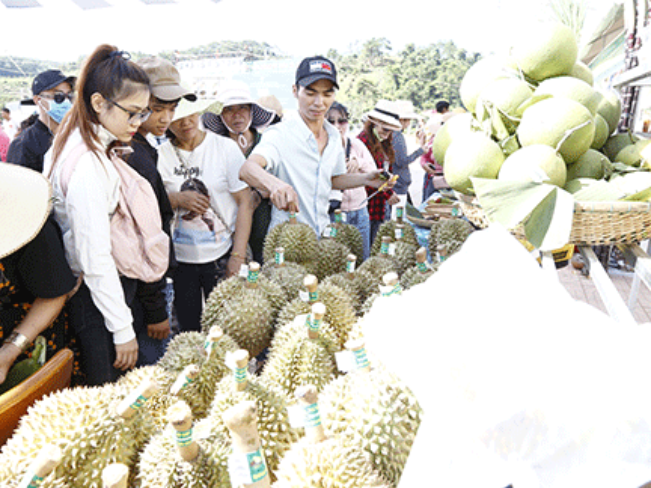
Q: Guess how far the man in white shirt at 305,152 is from the lens. Report lengths in meters.
A: Seen from the camera, the man in white shirt at 305,152 lies at a depth of 2.11 m.
Q: Work out how far the spiky durian fruit at 372,414 is from the camera's viewpoint. Report lengths in meters.
A: Relative to the camera, the spiky durian fruit at 372,414 sits at a depth of 0.93 m.
Q: how far apart the green pomelo at 558,127 and the backpack at 130,220
Report lengths in meters.
A: The distance from the green pomelo at 558,127 to the backpack at 130,220 is 1.07 m.
Q: please estimate depth for the point at 32,280
Report lengths in meters.
A: From the viewpoint of this photo, the point at 32,280 is 1.26 m away.
Q: Say whether the green pomelo at 558,127 is located less than 3 m from the camera that shot this.
A: yes
